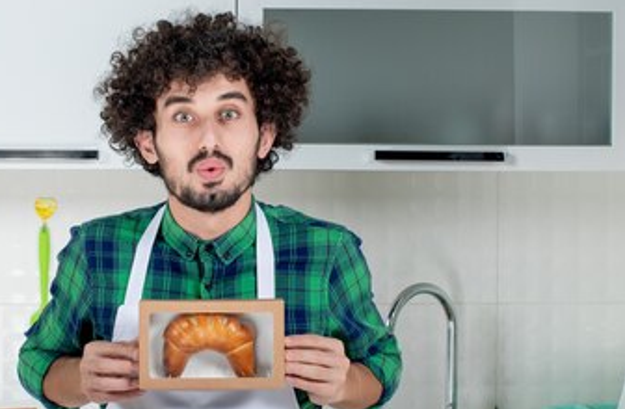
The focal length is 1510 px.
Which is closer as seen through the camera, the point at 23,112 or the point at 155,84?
the point at 155,84

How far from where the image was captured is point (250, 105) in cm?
210

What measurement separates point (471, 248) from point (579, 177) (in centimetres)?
27

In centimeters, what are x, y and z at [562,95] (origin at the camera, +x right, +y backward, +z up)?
(46, -279, 20)

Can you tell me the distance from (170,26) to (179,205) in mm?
254

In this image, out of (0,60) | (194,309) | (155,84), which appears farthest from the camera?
(0,60)

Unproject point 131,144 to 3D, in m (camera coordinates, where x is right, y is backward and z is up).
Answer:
(-0.27, -2.21, 0.09)

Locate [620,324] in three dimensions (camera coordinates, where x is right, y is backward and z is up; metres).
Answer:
(0.64, -3.17, -0.25)

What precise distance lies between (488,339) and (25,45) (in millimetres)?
1142

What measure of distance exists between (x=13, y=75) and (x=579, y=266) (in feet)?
4.07

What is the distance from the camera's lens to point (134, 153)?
7.32 feet

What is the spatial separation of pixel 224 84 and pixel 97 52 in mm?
656

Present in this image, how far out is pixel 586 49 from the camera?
9.18 feet

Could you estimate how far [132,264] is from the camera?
2.16m

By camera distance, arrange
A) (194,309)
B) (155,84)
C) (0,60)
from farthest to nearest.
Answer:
1. (0,60)
2. (155,84)
3. (194,309)

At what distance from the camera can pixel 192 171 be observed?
6.71ft

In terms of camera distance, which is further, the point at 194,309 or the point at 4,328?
the point at 4,328

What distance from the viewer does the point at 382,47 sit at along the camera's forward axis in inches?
109

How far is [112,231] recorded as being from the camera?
7.19 feet

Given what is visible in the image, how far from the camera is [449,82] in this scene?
2786mm

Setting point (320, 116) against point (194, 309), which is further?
point (320, 116)

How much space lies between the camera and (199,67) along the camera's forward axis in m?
2.07

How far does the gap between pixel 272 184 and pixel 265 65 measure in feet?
3.13
